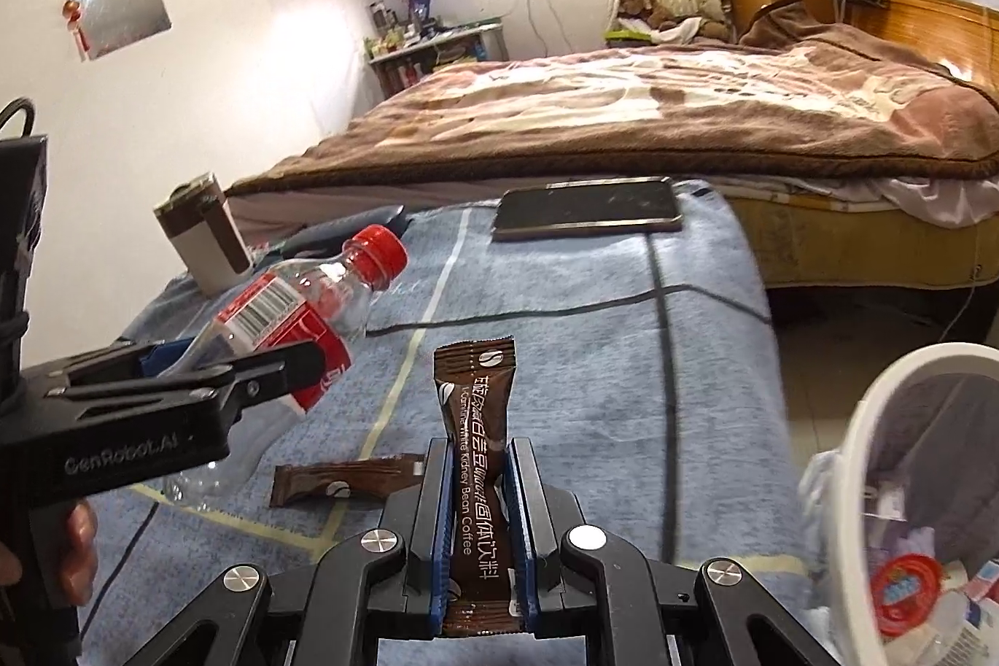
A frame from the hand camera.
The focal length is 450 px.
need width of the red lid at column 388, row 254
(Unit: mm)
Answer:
Close to 29 millimetres.
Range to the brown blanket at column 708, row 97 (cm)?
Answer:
Close to 77.0 centimetres.
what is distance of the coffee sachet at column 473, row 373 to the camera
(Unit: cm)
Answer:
The coffee sachet at column 473, row 373 sits about 13.6 centimetres away.
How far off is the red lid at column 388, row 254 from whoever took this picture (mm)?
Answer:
About 212 millimetres.
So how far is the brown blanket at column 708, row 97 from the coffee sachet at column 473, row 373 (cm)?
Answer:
roughly 97.8 centimetres
